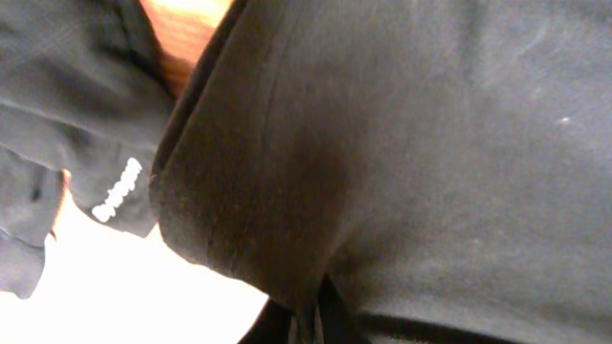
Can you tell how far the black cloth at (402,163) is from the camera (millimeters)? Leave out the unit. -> 174
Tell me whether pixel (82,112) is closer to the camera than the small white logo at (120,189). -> yes
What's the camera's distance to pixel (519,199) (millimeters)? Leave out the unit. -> 176
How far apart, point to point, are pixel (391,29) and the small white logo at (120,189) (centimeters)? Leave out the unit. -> 19.1
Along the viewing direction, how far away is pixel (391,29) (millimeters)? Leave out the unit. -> 147
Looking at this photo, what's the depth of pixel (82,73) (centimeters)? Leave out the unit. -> 13.5
